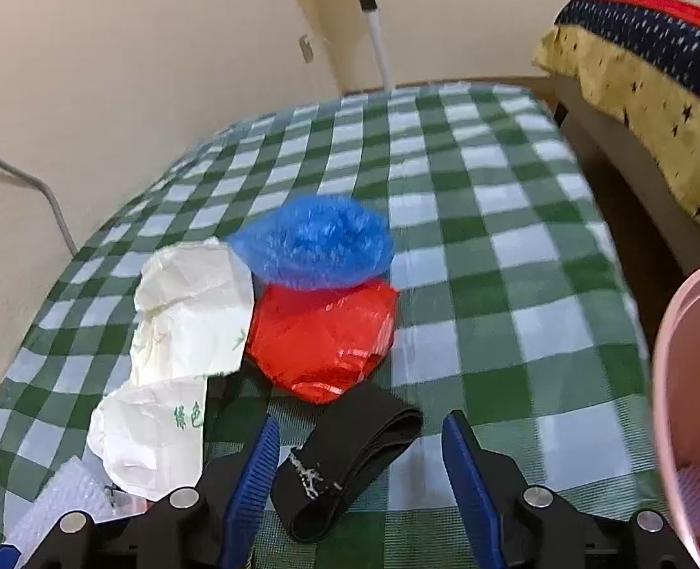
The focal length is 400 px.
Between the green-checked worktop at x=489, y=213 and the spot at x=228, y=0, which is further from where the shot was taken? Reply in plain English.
The spot at x=228, y=0 sits farther back.

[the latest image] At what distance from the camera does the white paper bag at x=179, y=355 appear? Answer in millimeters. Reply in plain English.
The camera is 194 mm from the white paper bag at x=179, y=355.

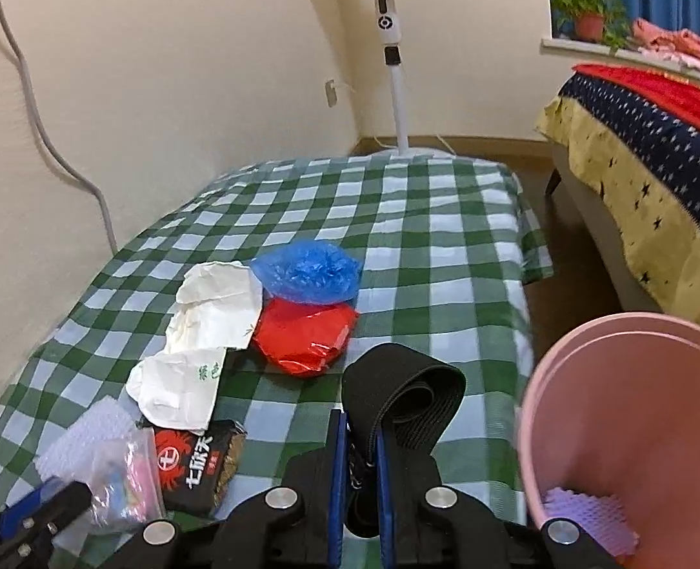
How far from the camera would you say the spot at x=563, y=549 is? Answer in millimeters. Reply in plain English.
Roughly 50 mm from the viewpoint.

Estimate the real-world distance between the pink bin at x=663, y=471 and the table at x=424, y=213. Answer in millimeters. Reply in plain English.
It comes to 379 mm.

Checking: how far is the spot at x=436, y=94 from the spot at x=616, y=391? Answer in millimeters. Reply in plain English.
About 1363 mm.

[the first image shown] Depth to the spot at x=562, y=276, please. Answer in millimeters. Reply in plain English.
It's roughly 177 mm from the lens.

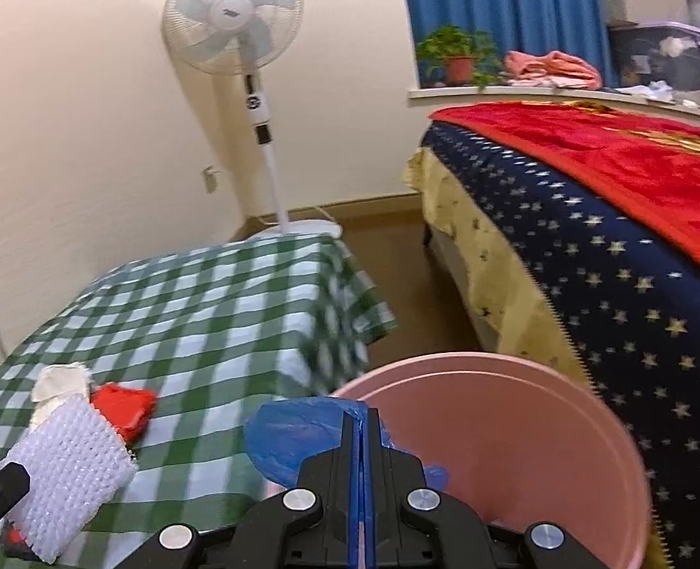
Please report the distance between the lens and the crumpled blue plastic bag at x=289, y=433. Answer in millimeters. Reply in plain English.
The depth is 136 mm.

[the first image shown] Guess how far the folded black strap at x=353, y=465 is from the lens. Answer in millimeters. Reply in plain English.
122 mm or so.

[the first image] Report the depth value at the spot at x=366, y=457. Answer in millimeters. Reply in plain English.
Looks like 127 mm.

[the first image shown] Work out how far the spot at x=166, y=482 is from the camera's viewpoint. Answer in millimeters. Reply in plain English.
148 mm from the camera.

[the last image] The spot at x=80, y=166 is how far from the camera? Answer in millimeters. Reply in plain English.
It's about 644 mm away.

